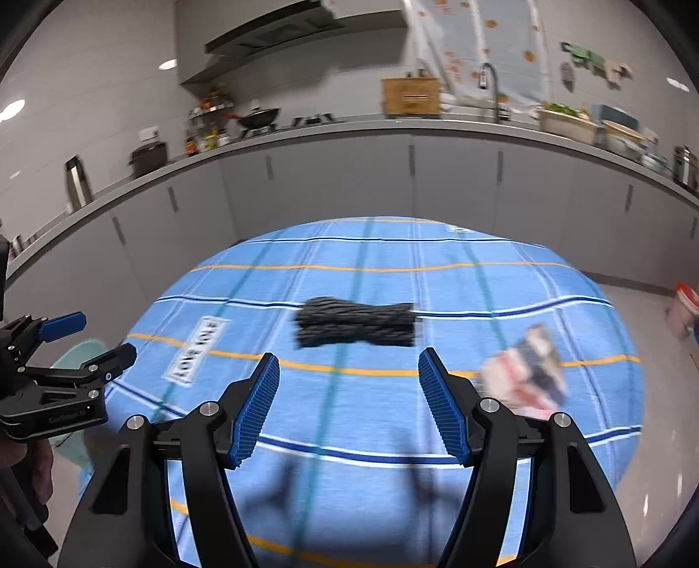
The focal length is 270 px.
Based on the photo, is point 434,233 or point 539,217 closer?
point 434,233

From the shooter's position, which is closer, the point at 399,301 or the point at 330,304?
the point at 330,304

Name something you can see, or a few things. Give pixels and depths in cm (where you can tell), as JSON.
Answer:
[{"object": "dark crumpled wrapper", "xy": [355, 325], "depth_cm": 24.7}, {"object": "green bin", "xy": [80, 361]}, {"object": "blue checked cloth", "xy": [393, 437], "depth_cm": 17.1}, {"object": "red-lidded container", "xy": [684, 306]}]

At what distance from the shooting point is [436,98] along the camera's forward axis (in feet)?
4.258

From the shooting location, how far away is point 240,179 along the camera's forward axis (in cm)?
158.8

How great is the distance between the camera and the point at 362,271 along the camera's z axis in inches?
13.84

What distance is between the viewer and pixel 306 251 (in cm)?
40.8

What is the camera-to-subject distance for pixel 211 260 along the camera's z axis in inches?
16.30

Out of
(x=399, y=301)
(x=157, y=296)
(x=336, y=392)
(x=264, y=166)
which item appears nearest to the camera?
(x=336, y=392)

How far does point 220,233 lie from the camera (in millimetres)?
1704

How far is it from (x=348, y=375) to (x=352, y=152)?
1287 mm

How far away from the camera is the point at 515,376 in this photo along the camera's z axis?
0.502 ft

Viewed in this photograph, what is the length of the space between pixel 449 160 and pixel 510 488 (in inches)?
52.63

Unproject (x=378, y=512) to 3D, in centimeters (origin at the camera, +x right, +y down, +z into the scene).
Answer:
(2.0, 14.1, 12.4)

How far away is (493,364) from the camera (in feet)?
0.556

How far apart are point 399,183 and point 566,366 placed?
1.253 m

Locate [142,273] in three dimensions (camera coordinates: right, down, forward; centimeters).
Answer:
(-111.0, -7.1, 116.4)

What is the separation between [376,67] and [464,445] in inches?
78.76
